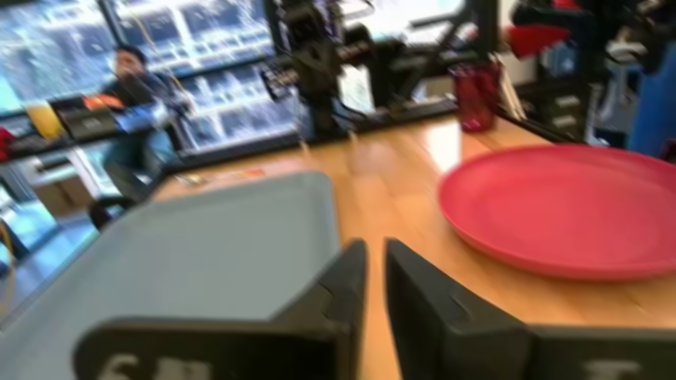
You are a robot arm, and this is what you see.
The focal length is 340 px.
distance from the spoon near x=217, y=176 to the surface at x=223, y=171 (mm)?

25 mm

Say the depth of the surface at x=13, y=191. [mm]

3078 mm

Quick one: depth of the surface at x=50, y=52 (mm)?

2840 mm

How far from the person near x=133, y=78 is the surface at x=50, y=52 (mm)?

1462 mm

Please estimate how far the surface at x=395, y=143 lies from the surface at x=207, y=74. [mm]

2922 mm

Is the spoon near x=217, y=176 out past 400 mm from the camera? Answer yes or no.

Yes

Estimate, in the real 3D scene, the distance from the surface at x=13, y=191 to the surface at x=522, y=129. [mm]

4126 mm

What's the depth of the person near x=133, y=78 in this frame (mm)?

2092 mm

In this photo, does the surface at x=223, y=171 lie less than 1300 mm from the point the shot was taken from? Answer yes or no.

Yes

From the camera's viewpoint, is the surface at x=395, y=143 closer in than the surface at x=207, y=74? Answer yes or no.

Yes

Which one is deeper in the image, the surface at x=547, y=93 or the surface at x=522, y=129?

The surface at x=547, y=93

